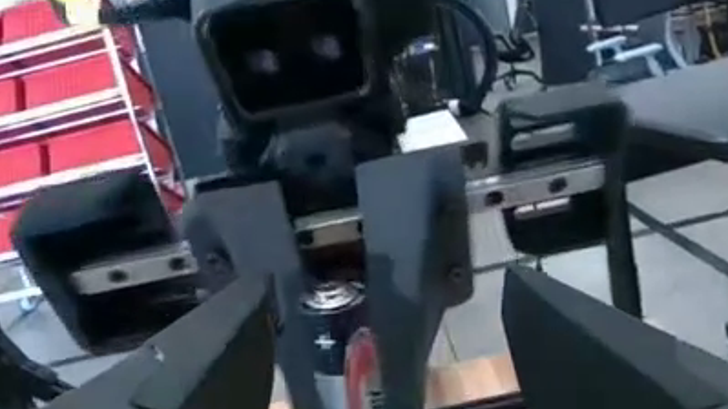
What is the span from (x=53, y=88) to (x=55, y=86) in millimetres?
15

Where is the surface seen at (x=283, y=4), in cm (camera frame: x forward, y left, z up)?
(14.9, 2.1, 5.1)

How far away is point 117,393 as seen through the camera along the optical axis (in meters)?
0.060

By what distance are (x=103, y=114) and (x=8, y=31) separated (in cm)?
71.8

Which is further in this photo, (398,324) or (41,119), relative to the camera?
(41,119)

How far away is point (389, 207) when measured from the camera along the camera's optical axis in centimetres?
16.0

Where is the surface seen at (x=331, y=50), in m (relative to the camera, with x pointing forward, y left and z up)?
(0.159, 0.009, 0.042)

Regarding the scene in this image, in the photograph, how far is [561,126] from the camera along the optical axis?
7.16 inches

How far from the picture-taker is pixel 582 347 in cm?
8.0

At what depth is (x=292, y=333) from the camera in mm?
167

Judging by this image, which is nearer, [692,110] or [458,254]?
[458,254]

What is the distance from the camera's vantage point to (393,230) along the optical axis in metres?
0.159

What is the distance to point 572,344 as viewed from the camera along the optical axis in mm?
82

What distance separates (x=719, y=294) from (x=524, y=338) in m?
2.591

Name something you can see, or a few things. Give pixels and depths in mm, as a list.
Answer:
- battery (342,347): 166 mm

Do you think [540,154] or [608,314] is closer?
[608,314]

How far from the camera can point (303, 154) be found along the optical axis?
0.176 m

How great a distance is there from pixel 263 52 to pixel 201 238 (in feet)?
0.179
